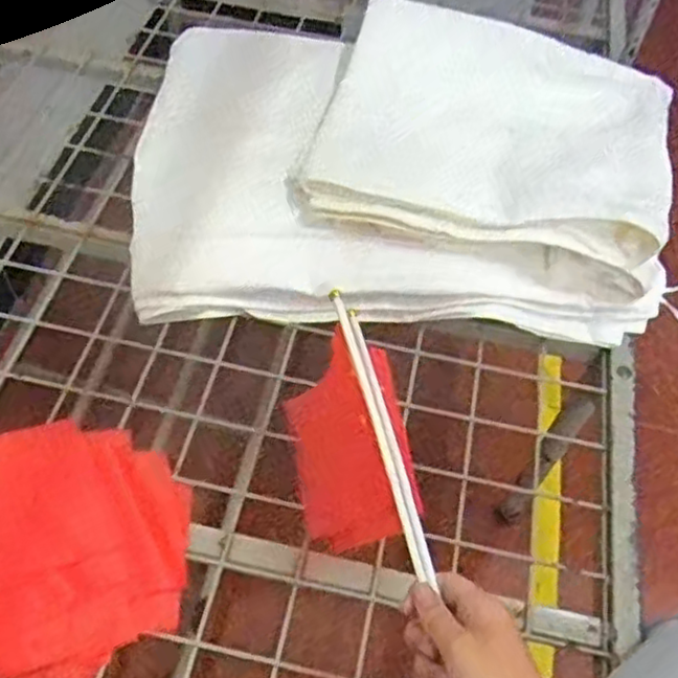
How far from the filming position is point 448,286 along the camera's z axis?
0.770 meters

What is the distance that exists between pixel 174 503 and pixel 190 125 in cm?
42.0

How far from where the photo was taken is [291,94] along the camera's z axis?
869 millimetres

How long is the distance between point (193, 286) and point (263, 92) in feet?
0.856

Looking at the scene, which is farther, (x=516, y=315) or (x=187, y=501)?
(x=516, y=315)

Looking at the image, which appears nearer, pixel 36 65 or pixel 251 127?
pixel 251 127

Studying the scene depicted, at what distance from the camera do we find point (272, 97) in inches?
33.88

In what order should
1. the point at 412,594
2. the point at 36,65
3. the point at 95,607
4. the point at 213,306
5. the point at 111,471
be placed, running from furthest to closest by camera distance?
1. the point at 36,65
2. the point at 213,306
3. the point at 111,471
4. the point at 95,607
5. the point at 412,594

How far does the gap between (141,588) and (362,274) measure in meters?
0.368

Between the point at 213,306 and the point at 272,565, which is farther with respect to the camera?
the point at 213,306

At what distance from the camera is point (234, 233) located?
30.12 inches

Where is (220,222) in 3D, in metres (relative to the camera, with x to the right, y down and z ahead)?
(-0.122, -0.119, 0.769)

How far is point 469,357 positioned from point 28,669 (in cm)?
48.3

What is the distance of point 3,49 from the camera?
3.346 feet

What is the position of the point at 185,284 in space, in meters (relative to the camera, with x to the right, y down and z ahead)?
(-0.155, -0.055, 0.757)

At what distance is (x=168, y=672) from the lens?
0.562 meters

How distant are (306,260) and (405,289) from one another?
0.106m

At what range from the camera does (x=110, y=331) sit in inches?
29.65

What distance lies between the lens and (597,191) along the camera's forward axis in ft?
2.438

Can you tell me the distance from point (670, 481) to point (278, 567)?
2.694 ft

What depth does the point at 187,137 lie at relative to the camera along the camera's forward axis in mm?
817

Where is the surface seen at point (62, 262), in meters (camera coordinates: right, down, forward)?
(-0.298, -0.083, 0.806)

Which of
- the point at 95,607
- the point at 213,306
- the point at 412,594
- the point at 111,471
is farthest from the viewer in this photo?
the point at 213,306
